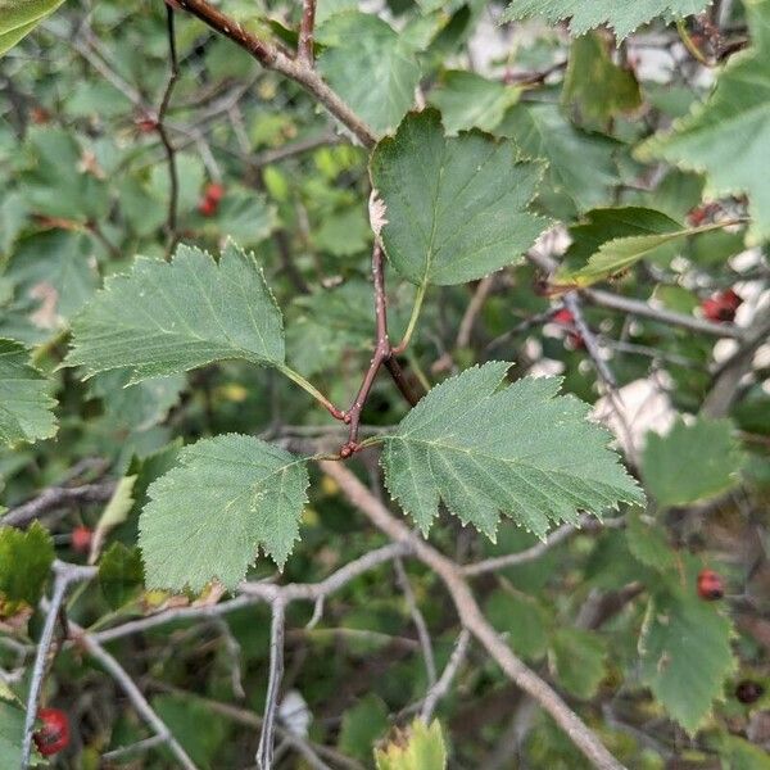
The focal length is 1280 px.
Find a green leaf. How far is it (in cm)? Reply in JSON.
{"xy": [503, 456], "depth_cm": 27.9}
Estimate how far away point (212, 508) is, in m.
0.278
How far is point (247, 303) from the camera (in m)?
0.302
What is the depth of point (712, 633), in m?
0.379
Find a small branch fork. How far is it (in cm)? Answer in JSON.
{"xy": [376, 359], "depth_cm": 29.3}
